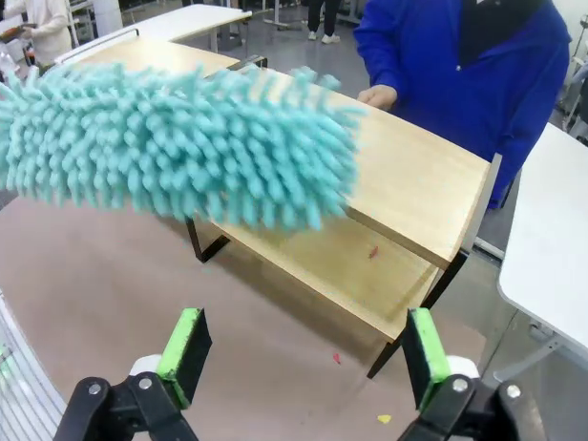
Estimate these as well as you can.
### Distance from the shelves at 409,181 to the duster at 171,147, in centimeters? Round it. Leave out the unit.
27

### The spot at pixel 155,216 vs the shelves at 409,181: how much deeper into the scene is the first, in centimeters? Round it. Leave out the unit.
40

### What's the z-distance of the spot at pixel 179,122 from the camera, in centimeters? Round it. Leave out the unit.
19

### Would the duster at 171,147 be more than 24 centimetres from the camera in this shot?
Nope.

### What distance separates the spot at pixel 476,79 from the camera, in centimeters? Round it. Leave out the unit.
57

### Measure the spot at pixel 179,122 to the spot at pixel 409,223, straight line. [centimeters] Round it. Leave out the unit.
23

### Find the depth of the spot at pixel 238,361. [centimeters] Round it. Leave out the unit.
55

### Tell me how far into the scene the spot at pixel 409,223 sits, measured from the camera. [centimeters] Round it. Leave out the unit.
33

